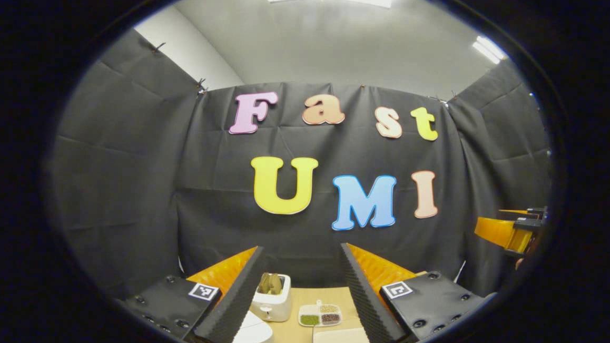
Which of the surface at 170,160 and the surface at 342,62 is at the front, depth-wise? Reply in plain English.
That's the surface at 170,160.
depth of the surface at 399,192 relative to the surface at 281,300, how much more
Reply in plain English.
Roughly 399 mm.
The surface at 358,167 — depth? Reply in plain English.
Roughly 871 mm.
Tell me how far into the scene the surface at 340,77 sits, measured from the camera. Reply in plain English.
I'd estimate 2165 mm.
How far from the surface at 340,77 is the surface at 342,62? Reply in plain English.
About 326 mm apart.
